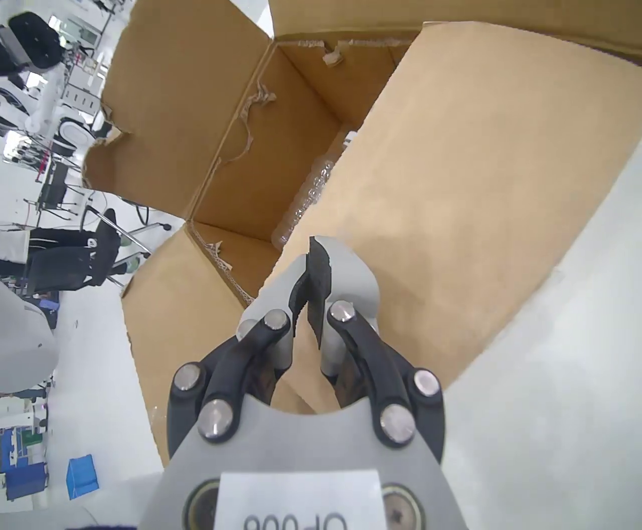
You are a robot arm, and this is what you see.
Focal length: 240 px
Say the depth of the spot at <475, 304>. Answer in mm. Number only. 107
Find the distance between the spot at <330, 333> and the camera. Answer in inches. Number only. 3.3
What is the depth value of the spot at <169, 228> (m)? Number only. 2.027
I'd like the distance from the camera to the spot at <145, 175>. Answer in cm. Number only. 25.1
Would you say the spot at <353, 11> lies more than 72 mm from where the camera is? yes
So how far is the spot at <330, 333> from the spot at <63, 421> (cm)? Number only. 482.0
